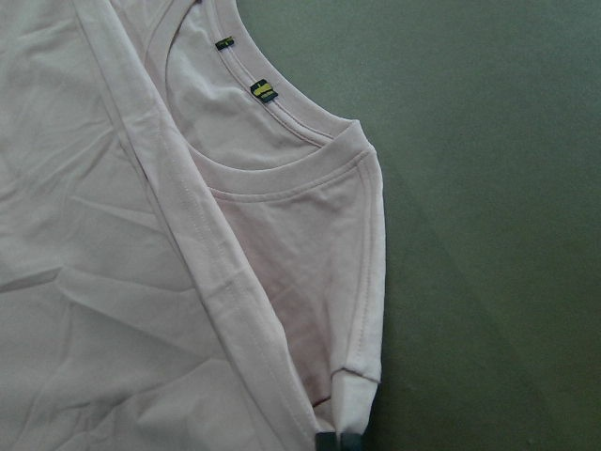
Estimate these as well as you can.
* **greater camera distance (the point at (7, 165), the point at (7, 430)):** point at (7, 165)
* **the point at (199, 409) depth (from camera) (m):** 0.217
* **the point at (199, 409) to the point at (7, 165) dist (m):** 0.206
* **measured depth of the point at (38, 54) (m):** 0.316
